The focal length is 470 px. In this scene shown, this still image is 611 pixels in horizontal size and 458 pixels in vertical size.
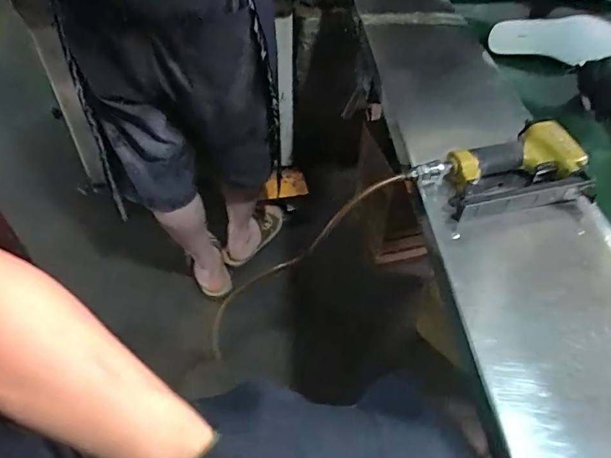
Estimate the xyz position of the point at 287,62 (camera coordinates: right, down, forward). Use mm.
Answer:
(-52, -484, 1369)

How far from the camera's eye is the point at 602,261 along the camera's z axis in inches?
21.27

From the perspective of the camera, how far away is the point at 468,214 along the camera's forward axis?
0.564 m

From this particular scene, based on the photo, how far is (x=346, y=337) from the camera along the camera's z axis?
1.341 meters

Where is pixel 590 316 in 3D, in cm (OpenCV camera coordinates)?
(29.8, 9.2, 47.6)

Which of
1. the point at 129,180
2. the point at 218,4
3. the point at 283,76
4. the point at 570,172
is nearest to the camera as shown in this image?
the point at 570,172

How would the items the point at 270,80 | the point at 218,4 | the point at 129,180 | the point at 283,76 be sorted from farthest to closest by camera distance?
the point at 283,76, the point at 129,180, the point at 270,80, the point at 218,4

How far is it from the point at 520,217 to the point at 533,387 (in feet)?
0.767

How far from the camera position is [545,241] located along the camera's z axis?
21.50 inches

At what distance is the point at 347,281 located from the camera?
1.382 m

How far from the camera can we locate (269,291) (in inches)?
55.61

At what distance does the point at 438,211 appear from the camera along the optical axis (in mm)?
582

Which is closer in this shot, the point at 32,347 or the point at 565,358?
the point at 32,347

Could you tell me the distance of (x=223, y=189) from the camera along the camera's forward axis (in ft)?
3.914

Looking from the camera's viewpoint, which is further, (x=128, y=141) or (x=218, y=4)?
(x=128, y=141)

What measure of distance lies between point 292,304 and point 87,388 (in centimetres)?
108.3

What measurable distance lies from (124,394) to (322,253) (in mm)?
1090

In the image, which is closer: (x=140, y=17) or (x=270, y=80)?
(x=140, y=17)

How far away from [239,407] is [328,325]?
0.922 meters

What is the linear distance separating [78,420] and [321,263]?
109.1 cm

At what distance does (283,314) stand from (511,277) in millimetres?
954

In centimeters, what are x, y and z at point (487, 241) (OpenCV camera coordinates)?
(21.6, 1.5, 54.8)

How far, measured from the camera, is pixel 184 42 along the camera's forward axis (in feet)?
2.727
